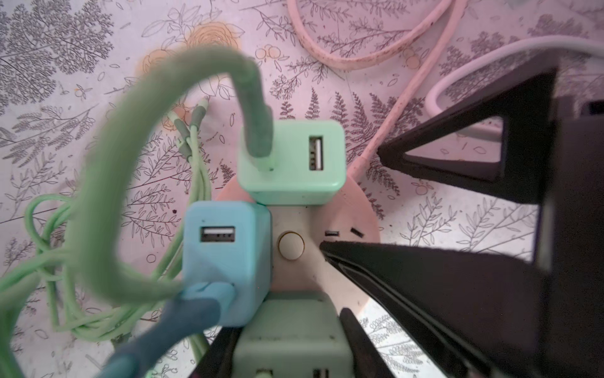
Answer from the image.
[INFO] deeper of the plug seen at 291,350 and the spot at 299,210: the spot at 299,210
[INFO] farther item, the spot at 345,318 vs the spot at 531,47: the spot at 531,47
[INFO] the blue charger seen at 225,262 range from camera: 7 cm
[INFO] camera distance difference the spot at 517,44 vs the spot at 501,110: 8 cm
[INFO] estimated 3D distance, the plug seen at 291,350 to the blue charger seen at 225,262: 3 cm
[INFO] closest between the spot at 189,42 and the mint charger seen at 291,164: the mint charger seen at 291,164
